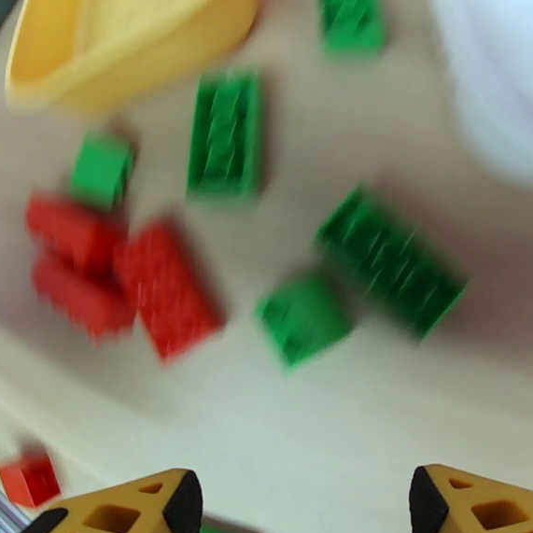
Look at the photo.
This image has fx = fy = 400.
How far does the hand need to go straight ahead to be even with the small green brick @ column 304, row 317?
7.9cm ahead.

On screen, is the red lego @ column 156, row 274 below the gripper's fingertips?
No.

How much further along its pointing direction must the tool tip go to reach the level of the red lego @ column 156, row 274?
10.4cm along the approach axis.

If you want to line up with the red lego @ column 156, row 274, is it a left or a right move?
Should be left.

